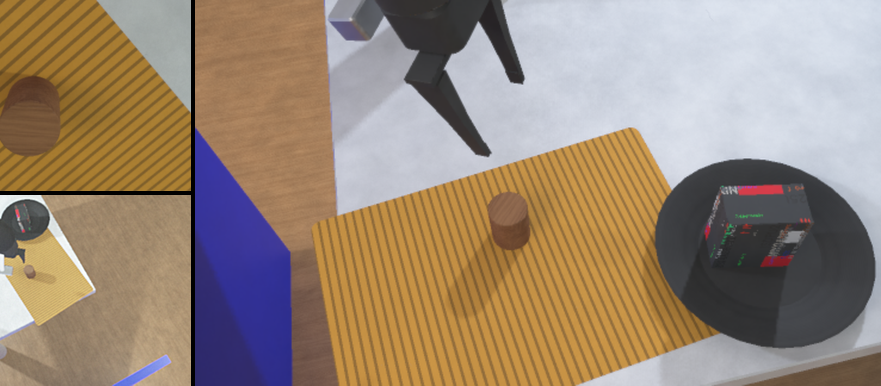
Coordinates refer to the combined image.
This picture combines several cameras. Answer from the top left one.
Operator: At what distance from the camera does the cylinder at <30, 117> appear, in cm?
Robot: 20.6
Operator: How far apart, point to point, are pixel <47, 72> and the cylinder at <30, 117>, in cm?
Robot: 5.1
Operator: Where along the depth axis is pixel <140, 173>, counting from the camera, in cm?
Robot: 28.8
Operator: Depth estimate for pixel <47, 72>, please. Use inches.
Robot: 9.7
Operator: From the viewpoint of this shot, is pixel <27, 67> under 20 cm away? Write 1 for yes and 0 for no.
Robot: 0
